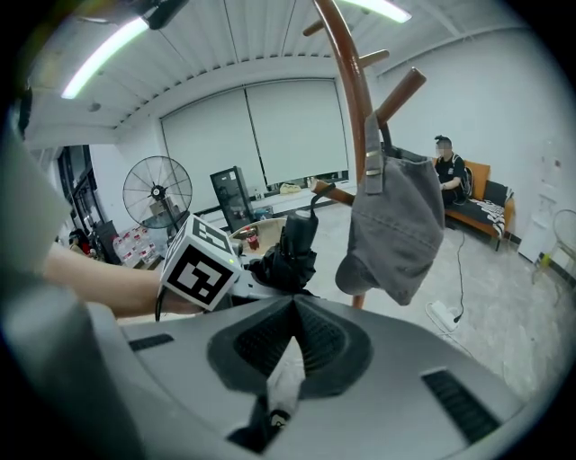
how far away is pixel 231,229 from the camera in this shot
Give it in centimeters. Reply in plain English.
Along the camera's viewing axis, pixel 231,229 is 199.0 centimeters out.
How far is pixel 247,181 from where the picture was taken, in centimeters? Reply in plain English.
Seen from the camera, pixel 247,181 lies at a depth of 242.3 centimeters.
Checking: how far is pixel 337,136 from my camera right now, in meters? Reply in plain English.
The camera sees pixel 337,136 at a depth of 2.394 meters.
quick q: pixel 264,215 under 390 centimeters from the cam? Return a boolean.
true
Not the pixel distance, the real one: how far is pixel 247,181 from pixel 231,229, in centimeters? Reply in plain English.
Measured point to point, pixel 247,181 and pixel 231,229 are 100.2 centimeters apart.
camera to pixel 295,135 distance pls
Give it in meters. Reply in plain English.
Measured from the camera, pixel 295,135 is 2.251 meters away.
